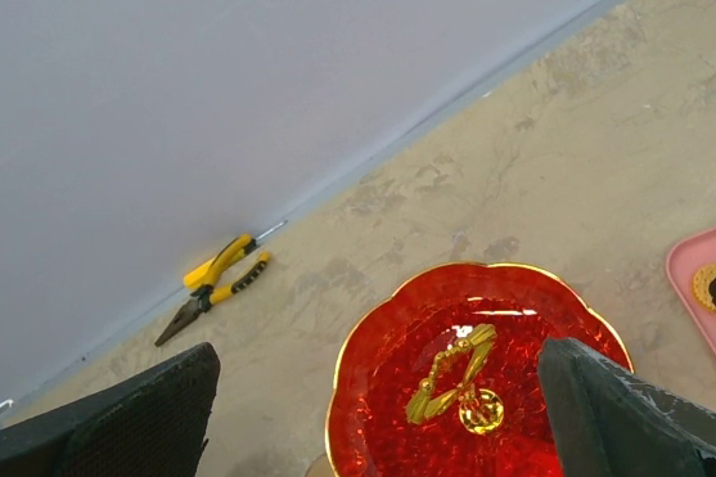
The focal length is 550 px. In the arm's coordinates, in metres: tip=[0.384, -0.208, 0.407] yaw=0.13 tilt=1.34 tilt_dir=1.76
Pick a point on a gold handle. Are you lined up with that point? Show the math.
Gold handle: at (429, 409)
Going straight down, the gripper lands at: (473, 449)
Error right in the picture ~ -0.010 m
Error up in the picture ~ 0.007 m
Picture right, in the arm's axes = (cos(yaw), sin(yaw)) = (cos(0.13), sin(0.13)) = (0.992, 0.130)
Picture up, in the arm's axes = (-sin(yaw), cos(yaw)) = (-0.130, 0.992)
Move = error right * picture right + error up * picture up = -0.010 * (0.992, 0.130) + 0.007 * (-0.130, 0.992) = (-0.011, 0.006) m
Goal = tip + move = (0.384, -0.208) + (-0.011, 0.006) = (0.373, -0.202) m
Distance to move = sqrt((-0.011)**2 + 0.006**2) = 0.013 m
Lined up (within 0.02 m)? 0.013 < 0.02, so yes
